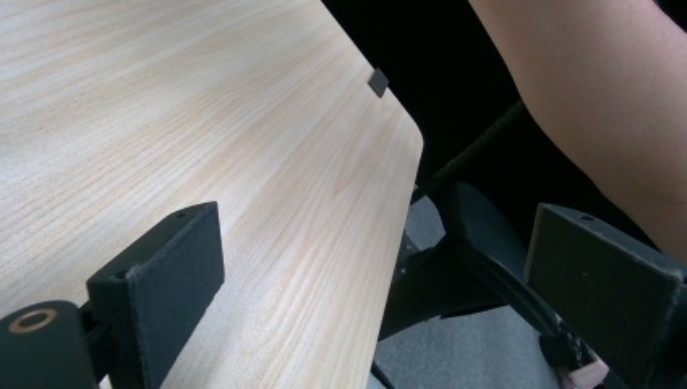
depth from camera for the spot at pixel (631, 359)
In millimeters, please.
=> About 68 mm.
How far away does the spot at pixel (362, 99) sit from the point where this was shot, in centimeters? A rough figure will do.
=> About 32 cm.
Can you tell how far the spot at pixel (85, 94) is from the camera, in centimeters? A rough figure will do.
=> About 14 cm.
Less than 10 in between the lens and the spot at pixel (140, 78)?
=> Yep.
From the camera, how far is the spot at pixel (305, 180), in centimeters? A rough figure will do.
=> About 22 cm.
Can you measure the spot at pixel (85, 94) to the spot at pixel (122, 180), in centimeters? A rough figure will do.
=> About 4 cm.
